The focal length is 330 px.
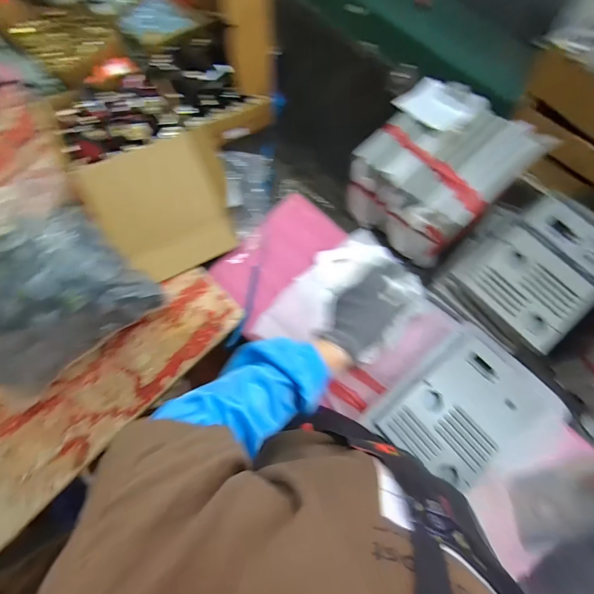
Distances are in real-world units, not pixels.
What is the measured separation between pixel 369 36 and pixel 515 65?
35.4 centimetres

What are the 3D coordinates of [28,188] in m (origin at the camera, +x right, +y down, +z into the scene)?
(-0.469, -0.189, 0.581)

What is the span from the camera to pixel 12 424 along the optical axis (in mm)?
595

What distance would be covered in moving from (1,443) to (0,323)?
9.97 inches

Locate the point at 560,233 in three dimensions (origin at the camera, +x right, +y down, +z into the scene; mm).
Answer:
(432, -104, 546)

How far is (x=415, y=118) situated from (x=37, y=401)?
81.7 centimetres

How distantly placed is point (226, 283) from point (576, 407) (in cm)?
66.9

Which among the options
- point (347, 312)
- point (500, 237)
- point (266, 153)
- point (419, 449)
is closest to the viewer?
point (347, 312)

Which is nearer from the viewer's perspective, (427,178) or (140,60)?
(427,178)

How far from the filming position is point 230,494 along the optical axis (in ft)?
0.651

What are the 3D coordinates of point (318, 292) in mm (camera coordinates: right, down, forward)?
(40, -8, 630)

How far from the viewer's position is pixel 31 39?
0.840 meters

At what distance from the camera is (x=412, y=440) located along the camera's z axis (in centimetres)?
50.3

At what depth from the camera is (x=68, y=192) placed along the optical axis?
59.8 cm

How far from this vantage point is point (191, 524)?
0.553 ft

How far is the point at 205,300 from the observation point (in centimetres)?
62.8

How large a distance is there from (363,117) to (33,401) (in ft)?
2.561

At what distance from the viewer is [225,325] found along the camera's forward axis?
632 mm

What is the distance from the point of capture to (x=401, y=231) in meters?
0.612

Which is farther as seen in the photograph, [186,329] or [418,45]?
[418,45]

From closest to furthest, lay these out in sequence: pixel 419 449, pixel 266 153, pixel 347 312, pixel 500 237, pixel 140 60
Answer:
pixel 347 312 < pixel 419 449 < pixel 500 237 < pixel 266 153 < pixel 140 60

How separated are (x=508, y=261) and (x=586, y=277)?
0.373ft

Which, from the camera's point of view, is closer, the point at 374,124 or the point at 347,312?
the point at 347,312
